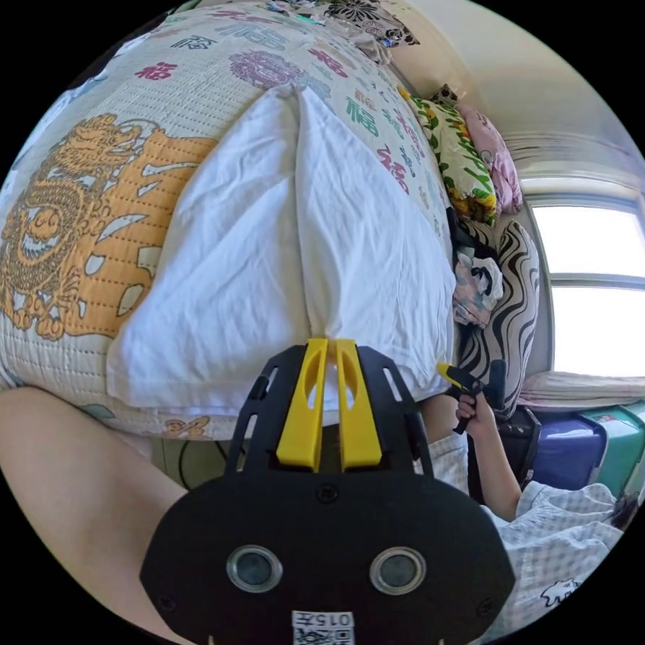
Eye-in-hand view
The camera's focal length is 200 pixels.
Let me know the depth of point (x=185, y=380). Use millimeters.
Point (x=185, y=380) sits about 120 mm away.
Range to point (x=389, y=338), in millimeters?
269 mm, roughly.
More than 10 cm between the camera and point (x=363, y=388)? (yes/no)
No.
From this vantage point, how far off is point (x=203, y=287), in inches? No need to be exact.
5 in or so.
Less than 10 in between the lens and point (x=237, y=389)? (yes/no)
Yes.
